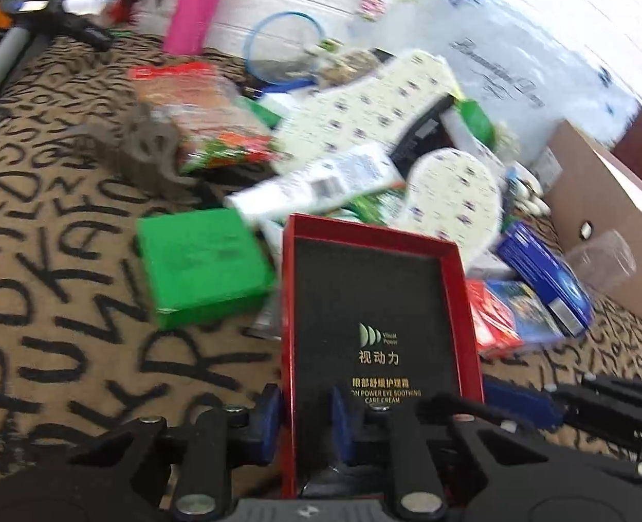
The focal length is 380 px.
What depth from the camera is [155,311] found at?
0.176 m

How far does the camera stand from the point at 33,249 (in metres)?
0.173

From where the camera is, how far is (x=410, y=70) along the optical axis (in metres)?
0.322

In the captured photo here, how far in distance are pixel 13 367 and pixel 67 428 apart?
0.042m

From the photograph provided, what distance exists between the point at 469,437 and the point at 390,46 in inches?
21.52

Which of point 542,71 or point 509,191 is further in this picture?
point 542,71

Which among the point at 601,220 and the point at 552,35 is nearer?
the point at 601,220

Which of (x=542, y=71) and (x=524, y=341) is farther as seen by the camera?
(x=542, y=71)

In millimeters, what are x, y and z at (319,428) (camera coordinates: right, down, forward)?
(0, 63, 136)

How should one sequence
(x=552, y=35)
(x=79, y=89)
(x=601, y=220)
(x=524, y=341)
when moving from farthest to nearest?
(x=552, y=35)
(x=601, y=220)
(x=79, y=89)
(x=524, y=341)

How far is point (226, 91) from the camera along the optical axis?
1.040 ft

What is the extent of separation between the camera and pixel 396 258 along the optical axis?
0.185 meters

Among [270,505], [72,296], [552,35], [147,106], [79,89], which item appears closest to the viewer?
[270,505]

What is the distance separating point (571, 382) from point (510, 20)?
0.478 meters

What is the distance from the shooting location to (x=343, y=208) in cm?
25.6

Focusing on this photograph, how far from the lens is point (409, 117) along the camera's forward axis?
31.0cm

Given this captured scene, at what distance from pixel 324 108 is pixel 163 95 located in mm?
135

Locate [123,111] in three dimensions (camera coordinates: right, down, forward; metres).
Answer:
(-0.173, -0.138, 0.293)

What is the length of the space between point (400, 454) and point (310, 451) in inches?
2.62

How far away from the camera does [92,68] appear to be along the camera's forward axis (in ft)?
1.160

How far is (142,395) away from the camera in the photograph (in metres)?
0.145

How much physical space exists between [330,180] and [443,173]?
0.079 meters

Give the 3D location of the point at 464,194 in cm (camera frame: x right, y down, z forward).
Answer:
(9.9, -4.7, 25.1)
